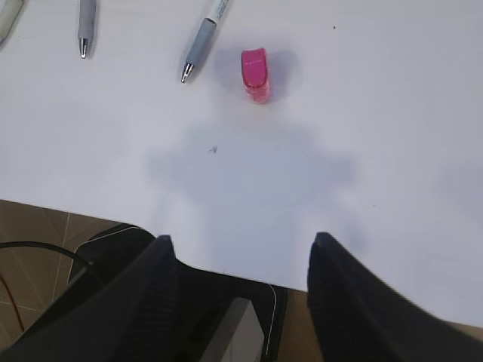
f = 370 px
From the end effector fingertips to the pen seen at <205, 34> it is twenty-three centimetres.
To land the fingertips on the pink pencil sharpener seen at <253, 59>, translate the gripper one centimetre right, three centimetres up and eighteen centimetres forward.
